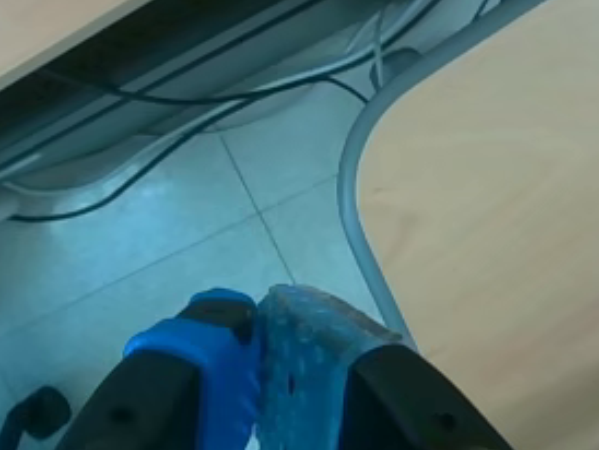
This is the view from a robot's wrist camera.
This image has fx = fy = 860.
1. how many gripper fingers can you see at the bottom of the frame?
Two gripper fingers are visible.
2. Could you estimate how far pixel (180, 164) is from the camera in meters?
1.110 meters
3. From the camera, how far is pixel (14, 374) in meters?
1.173 meters
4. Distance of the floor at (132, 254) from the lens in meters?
1.131 meters
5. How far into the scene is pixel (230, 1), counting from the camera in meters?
0.528 meters
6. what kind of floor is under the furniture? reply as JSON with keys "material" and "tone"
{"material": "tile", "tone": "light"}
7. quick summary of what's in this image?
A gripper with blue fingertips points down past the curved edge of a light wood-look tabletop, with a tiled floor and loose black and pale cables below.
